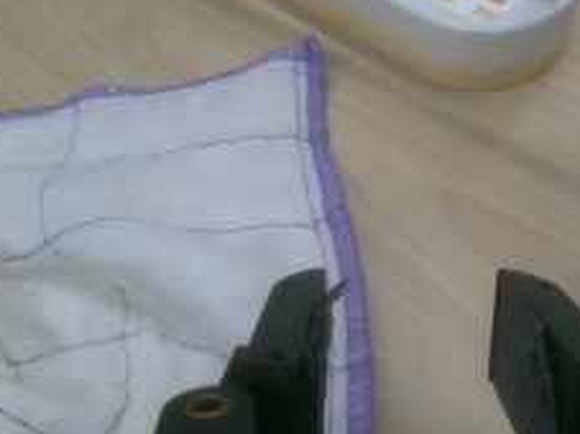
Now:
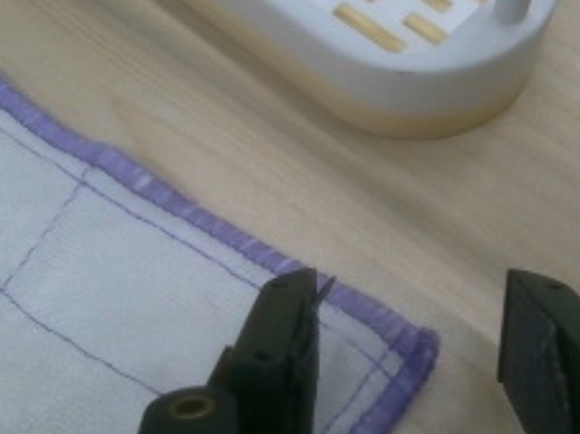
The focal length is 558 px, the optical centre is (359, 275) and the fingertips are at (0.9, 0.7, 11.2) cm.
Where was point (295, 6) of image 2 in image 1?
out of view
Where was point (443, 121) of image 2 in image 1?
[503, 73]
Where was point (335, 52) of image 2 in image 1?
[421, 20]
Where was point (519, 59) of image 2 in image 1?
[558, 26]
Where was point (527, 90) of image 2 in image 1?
[564, 57]
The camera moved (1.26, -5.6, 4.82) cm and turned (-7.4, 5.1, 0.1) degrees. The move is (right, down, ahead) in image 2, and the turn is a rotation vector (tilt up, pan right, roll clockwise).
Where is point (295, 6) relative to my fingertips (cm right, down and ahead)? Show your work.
Match in image 1: out of view, so can't triangulate
Depth by eye: about 12.6 cm
Right of the camera = (x - centre x) * depth / focal length = (295 - 359) * 12.6 / 558 = -1.4 cm
Down from the camera = (y - centre y) * depth / focal length = (6 - 275) * 12.6 / 558 = -6.1 cm
From the fingertips = (right, down, depth) - fingertips = (-1.4, -6.1, 12.6) - (0.9, 0.7, 11.2) = (-2.3, -6.8, 1.4) cm
Between the fingers? no
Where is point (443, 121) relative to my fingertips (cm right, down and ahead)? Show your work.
Match in image 1: (503, 73)
Lens distortion: small
Corrected for the turn = (503, 73) rotated by (7.4, -5.1, -0.1) degrees = (457, -8)
Parallax in y = -8 - 121 = -129 px
Pixels from centre = -8 - 275 = -283 px
Depth = (focal length * move down - pixels from centre * move ahead) / parallax = (558 * (-5.6) - (-283) * 4.82) / (-129) = (-3124.8 - (-1364.06)) / (-129) = -1760.74 / (-129) = 13.6 cm
Right of the camera = (x - centre x) * depth / focal length = (443 - 359) * 13.6 / 558 = 2.0 cm
Down from the camera = (y - centre y) * depth / focal length = (121 - 275) * 13.6 / 558 = -3.8 cm
From the fingertips = (right, down, depth) - fingertips = (2.0, -3.8, 13.6) - (0.9, 0.7, 11.2) = (1.1, -4.5, 2.4) cm
Between the fingers? no
